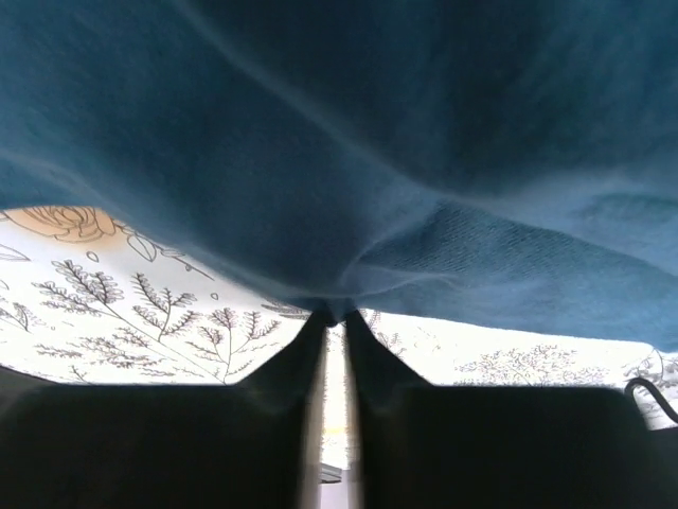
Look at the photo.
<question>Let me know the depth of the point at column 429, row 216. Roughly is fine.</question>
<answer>That's 8 centimeters.</answer>
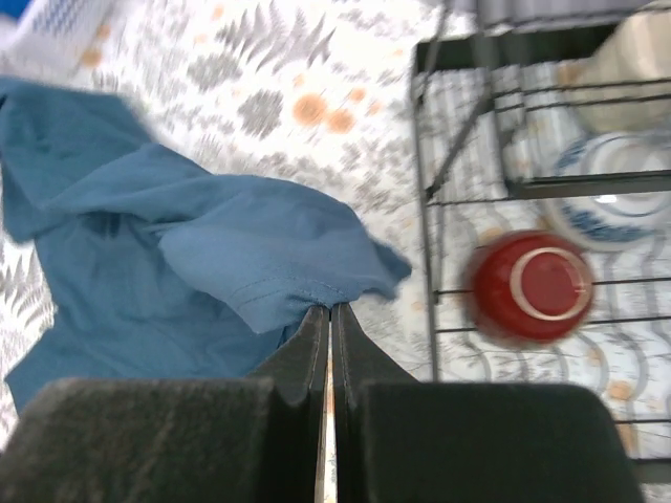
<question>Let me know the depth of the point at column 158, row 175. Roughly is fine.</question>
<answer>That's 37 centimeters.</answer>
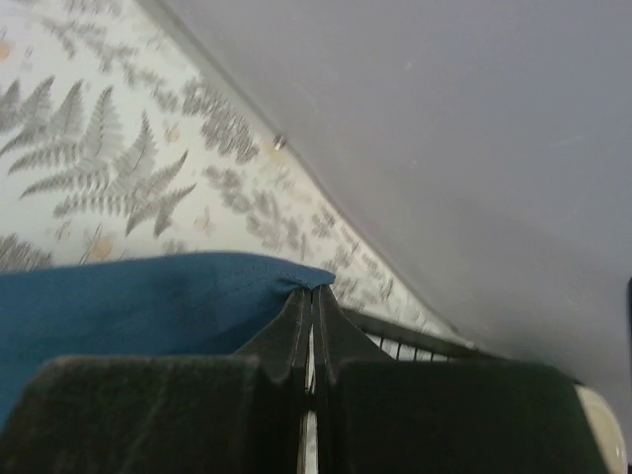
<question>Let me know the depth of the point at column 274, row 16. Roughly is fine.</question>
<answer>That's 27 centimeters.</answer>
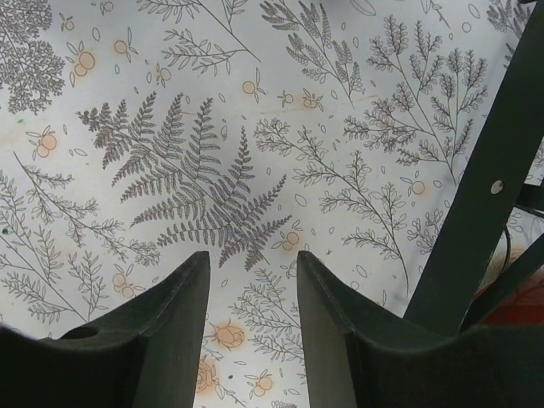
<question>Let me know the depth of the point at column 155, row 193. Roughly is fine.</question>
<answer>That's 27 centimeters.</answer>
